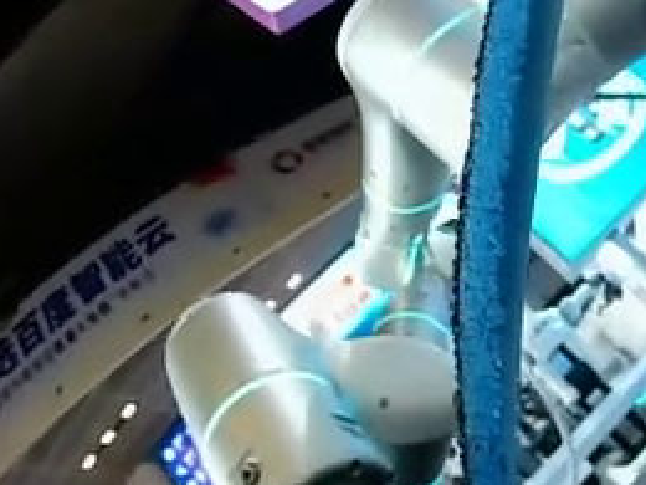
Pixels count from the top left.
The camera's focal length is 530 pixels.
(1) the depth at the surface at 182,279? A rough figure will do. Spell it out.
Solution: six hundred fifty-four centimetres
(2) What's the extra depth of the surface at 217,36 beyond the surface at 277,416? A rough figure will do. Spell it out.
Solution: four hundred seventy centimetres
(3) Range to the surface at 443,396? A rough figure will do. Spell it out.
Solution: thirty-eight centimetres
(4) the camera and the surface at 557,354 more than 400 centimetres apart? True or false?
Solution: false
